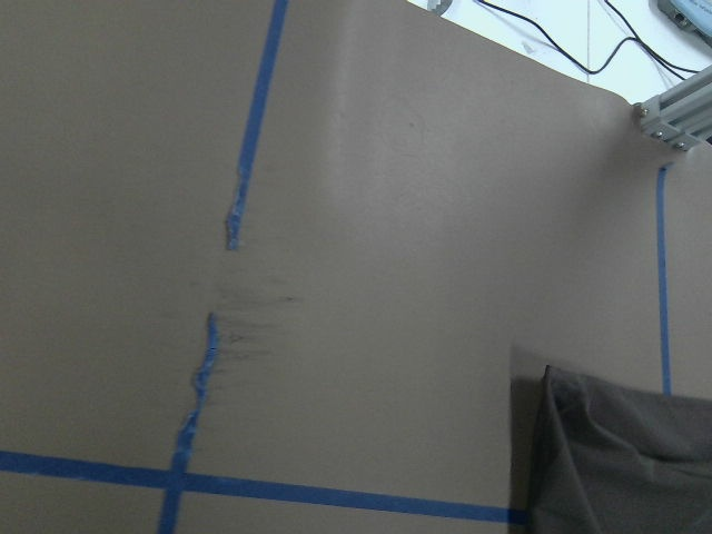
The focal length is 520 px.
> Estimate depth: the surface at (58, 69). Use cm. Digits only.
32.9
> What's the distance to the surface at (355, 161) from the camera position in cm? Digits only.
39.5
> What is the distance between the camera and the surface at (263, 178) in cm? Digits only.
36.4
